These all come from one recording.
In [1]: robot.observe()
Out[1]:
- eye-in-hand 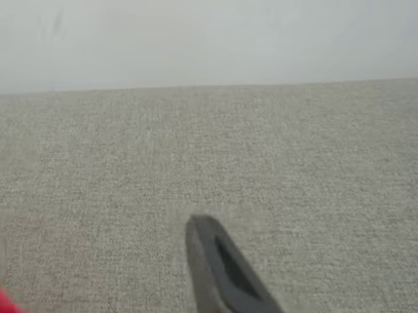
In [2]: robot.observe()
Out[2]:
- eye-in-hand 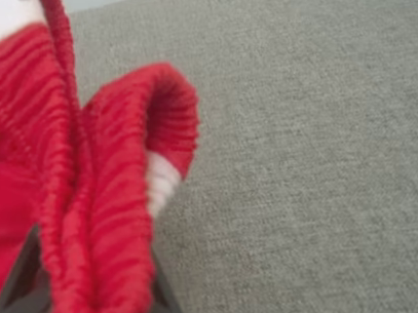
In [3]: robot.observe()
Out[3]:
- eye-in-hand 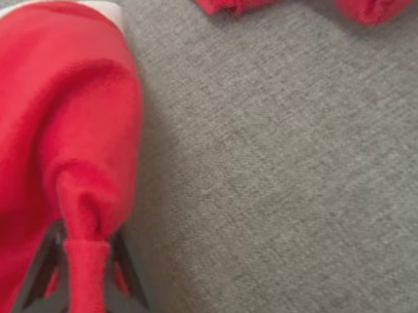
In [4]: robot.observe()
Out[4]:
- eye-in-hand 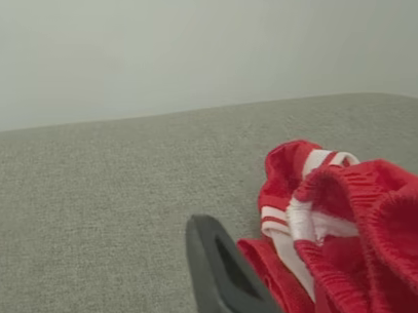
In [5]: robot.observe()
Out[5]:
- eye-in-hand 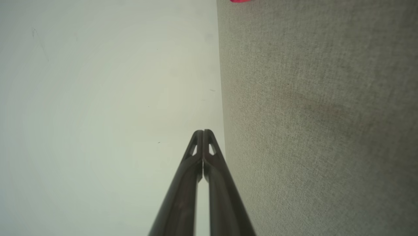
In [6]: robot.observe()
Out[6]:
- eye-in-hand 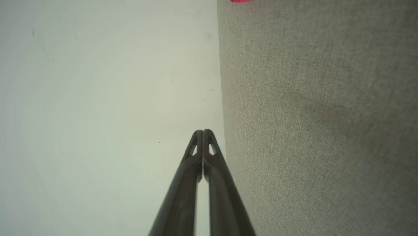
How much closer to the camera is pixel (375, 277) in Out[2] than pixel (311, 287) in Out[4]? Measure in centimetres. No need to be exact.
9 centimeters.

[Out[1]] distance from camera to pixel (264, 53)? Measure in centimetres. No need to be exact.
50 centimeters.

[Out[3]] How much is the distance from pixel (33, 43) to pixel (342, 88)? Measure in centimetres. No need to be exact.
8 centimeters.

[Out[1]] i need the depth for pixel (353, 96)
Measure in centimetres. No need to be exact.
34 centimeters.

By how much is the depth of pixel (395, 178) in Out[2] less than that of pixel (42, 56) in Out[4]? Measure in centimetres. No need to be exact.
35 centimeters.

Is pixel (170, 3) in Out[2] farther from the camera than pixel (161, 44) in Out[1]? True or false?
False.

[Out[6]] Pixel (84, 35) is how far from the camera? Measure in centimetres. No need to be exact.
36 centimeters.

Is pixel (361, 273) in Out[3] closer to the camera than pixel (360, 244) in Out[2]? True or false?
True.

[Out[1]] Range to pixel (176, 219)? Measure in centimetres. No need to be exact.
22 centimeters.

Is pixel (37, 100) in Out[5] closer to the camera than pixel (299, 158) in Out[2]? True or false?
False.

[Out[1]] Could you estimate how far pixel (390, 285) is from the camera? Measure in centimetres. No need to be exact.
20 centimeters.

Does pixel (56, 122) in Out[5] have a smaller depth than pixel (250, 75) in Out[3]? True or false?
False.

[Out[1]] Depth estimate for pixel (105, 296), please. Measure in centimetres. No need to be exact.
18 centimeters.

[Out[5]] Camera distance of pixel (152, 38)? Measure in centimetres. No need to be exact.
39 centimeters.

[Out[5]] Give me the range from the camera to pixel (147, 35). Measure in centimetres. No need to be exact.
39 centimeters.

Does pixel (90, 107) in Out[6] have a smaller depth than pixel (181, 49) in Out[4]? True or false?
True.

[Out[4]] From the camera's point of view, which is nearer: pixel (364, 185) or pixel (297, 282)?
Pixel (364, 185).

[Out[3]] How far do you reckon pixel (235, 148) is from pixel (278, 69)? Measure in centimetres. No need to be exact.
3 centimeters.

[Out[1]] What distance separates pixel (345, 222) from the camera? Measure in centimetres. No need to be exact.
22 centimeters.

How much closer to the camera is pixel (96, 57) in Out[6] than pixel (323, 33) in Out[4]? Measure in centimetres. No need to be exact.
19 centimeters.

